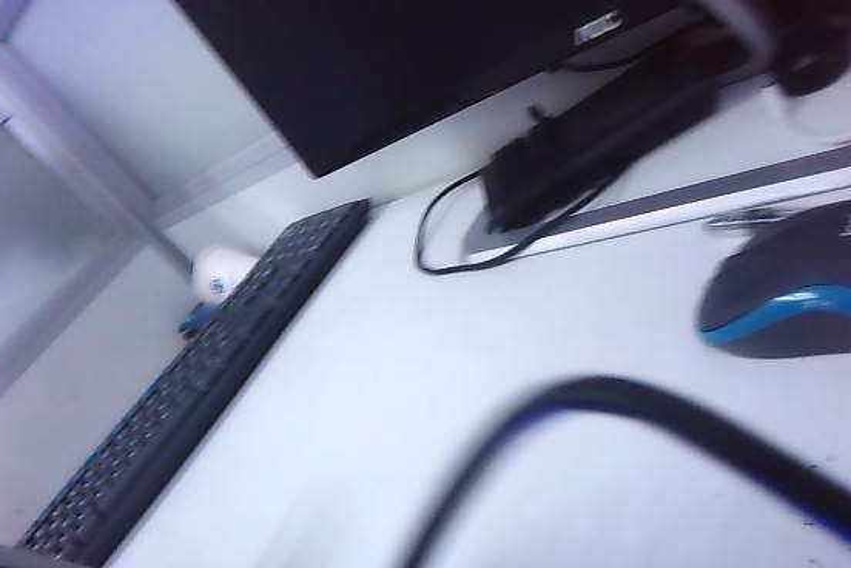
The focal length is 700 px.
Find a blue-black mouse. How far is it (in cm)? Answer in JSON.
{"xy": [813, 286], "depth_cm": 23.4}
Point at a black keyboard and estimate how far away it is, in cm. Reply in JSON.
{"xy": [87, 520], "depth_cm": 51.3}
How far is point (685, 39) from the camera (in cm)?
42.1
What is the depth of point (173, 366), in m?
0.649
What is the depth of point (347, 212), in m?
0.665
